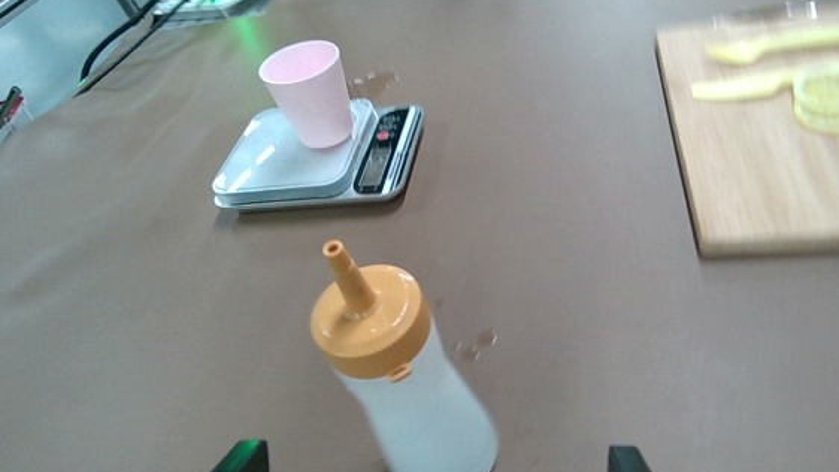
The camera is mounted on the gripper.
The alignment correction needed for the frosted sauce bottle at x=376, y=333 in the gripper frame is 3.4 cm to the left and 1.1 cm up.
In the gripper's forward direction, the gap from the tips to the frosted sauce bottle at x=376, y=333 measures 9.0 cm.
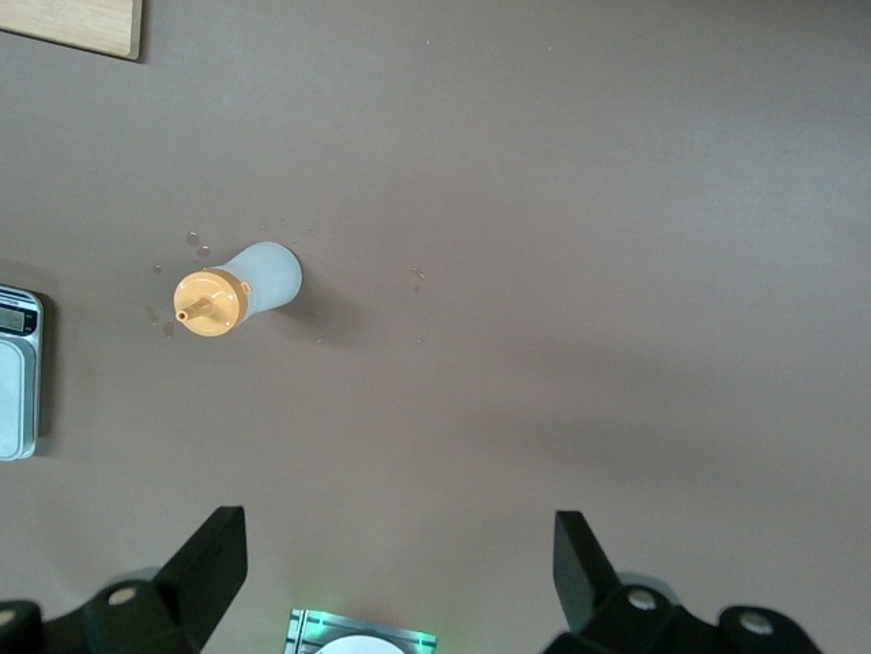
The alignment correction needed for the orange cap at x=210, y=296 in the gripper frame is 16.7 cm to the left and 5.6 cm up.
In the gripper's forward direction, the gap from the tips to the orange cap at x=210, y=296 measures 26.0 cm.
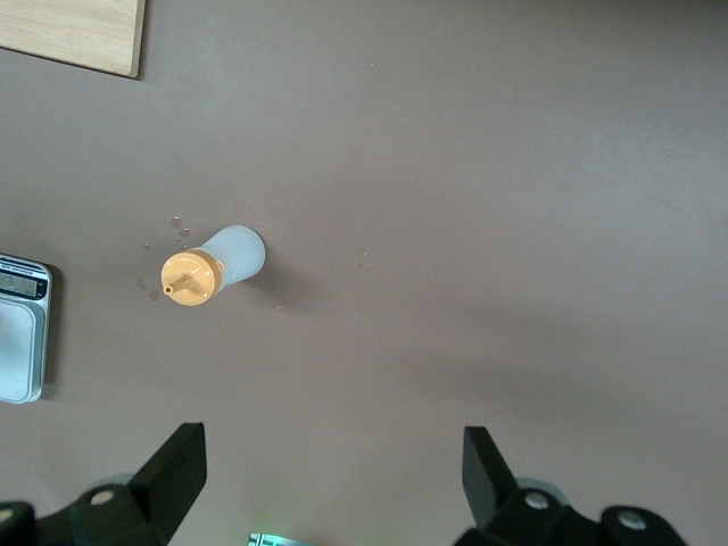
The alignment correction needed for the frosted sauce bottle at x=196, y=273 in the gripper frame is 14.9 cm to the left and 3.1 cm up.
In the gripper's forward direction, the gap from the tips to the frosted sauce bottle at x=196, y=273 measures 26.1 cm.
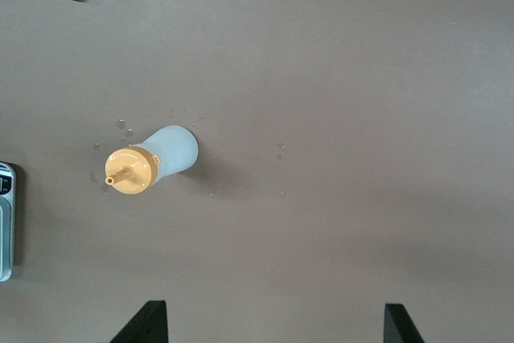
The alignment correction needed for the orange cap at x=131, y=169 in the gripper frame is 17.8 cm to the left and 3.9 cm up.
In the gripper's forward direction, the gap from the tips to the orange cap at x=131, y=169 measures 25.6 cm.
